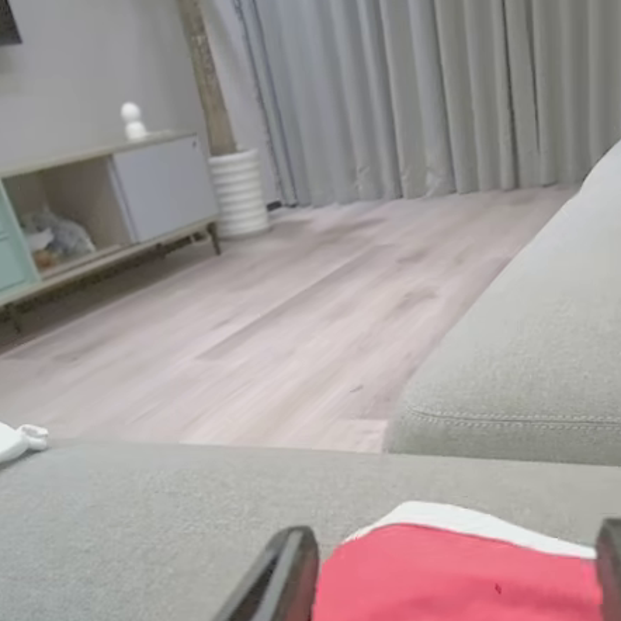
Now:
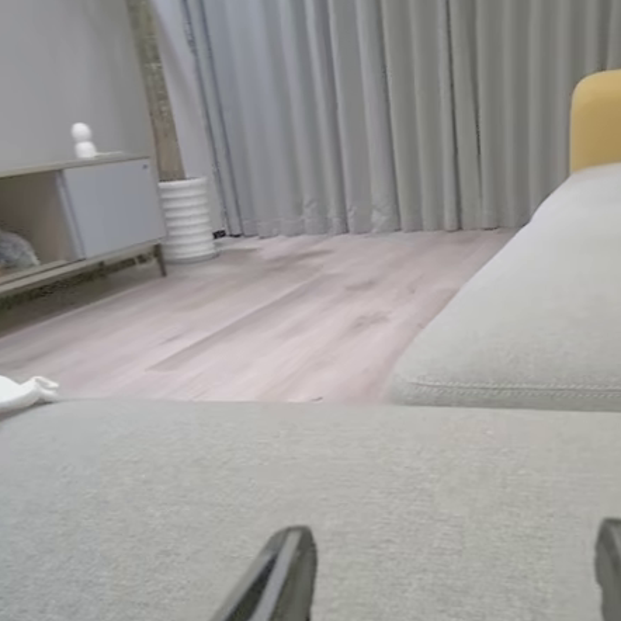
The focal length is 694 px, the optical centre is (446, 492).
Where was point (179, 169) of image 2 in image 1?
[230, 142]
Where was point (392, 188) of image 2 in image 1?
[446, 148]
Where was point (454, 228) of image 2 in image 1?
[511, 187]
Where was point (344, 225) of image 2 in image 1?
[398, 190]
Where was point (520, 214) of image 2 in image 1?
[578, 169]
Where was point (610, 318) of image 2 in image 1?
out of view
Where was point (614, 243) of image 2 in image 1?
out of view
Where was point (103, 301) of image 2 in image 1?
[158, 284]
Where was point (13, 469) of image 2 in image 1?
out of view
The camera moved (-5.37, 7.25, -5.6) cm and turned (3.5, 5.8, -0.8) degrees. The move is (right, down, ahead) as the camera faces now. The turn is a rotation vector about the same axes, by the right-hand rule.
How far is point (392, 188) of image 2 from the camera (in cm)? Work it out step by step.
Same point in image 1: (446, 148)
Lens distortion: small
Corrected for the turn = (446, 148) rotated by (-3.5, -5.8, 0.8) degrees = (381, 197)
Parallax in x = 381 − 392 = -11 px
Pixels from centre = 381 − 446 = -65 px
Depth = (focal length × move right − pixels from centre × move ahead) ÷ parallax = (694 × (-5.37) − (-65) × (-5.6)) ÷ (-11) = (-3726.78 − 364) ÷ (-11) = -4090.78 ÷ (-11) = 371.9 cm
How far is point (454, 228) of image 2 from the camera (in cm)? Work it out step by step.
Same point in image 1: (511, 187)
Lens distortion: small
Corrected for the turn = (511, 187) rotated by (-3.5, -5.8, 0.8) degrees = (444, 238)
Parallax in x = 444 − 454 = -10 px
Pixels from centre = 444 − 446 = -2 px
Depth = (focal length × move right − pixels from centre × move ahead) ÷ parallax = (694 × (-5.37) − (-2) × (-5.6)) ÷ (-10) = (-3726.78 − 11.2) ÷ (-10) = -3737.98 ÷ (-10) = 373.8 cm
